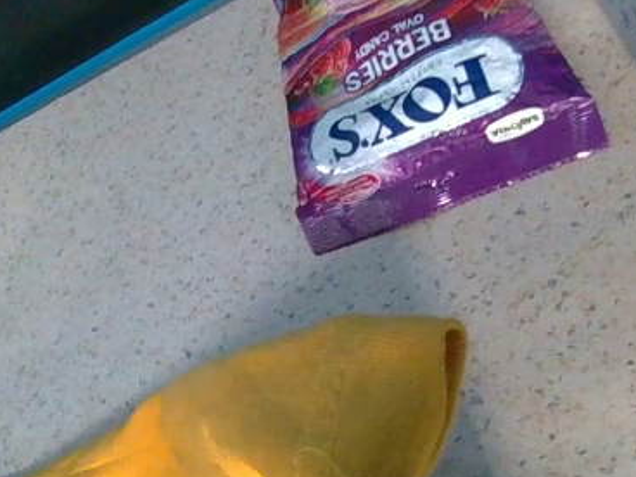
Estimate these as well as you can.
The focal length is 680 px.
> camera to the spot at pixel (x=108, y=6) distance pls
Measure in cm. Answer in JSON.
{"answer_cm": 47.4}
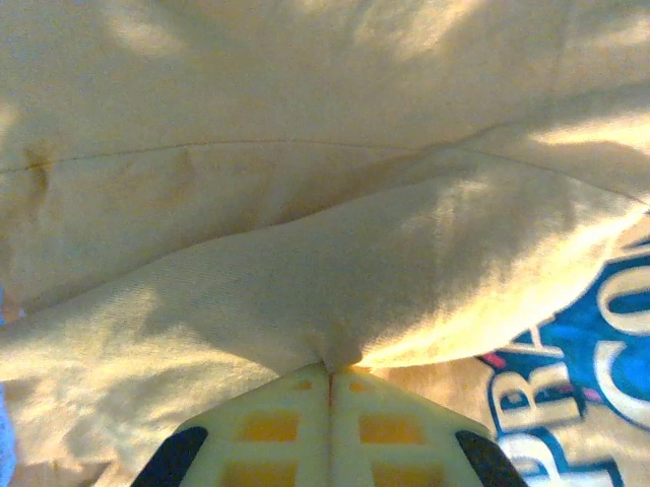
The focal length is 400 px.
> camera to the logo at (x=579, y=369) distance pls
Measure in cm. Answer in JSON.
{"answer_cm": 11.0}
